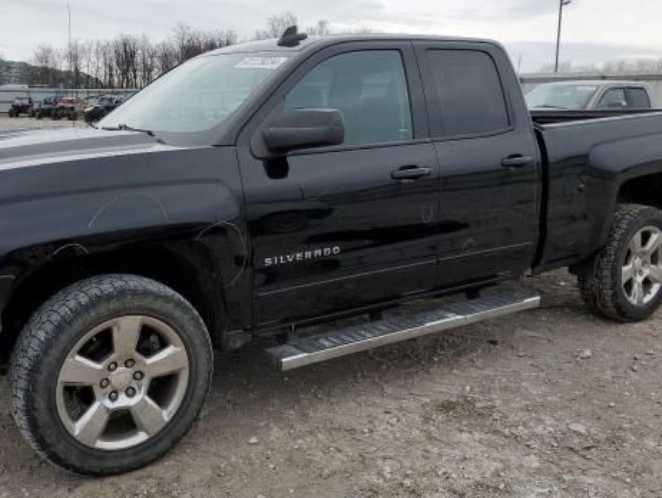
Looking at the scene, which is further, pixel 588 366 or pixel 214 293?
pixel 588 366

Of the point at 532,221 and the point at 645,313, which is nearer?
the point at 532,221

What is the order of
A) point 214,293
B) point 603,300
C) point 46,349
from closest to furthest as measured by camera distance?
point 46,349, point 214,293, point 603,300

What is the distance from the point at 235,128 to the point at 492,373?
215 cm

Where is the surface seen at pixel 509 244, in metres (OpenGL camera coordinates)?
(1.05, 0.03, -4.37)

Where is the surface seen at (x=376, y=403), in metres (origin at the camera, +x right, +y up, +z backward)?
(0.24, -0.81, -3.88)

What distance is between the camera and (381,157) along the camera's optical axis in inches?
146

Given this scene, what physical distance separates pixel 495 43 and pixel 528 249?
1282 millimetres

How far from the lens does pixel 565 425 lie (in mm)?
3710

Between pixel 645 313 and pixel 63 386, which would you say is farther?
pixel 645 313

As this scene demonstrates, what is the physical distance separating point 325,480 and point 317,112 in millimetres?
1603

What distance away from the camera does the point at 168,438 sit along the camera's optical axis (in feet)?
10.4

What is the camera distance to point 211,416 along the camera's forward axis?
368cm

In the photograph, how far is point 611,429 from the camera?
368 centimetres

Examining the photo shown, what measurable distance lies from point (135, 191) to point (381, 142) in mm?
1379

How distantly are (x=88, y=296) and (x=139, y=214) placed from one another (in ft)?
1.29

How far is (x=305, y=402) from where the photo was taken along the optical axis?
3.87m

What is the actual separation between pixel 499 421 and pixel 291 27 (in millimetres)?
2404

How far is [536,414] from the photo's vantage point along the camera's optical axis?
3.83 m

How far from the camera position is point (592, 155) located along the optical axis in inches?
186

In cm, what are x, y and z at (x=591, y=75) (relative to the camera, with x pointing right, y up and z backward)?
(753, 504, -2138)

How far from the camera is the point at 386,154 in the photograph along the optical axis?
12.3ft

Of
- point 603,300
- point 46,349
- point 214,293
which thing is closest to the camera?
point 46,349
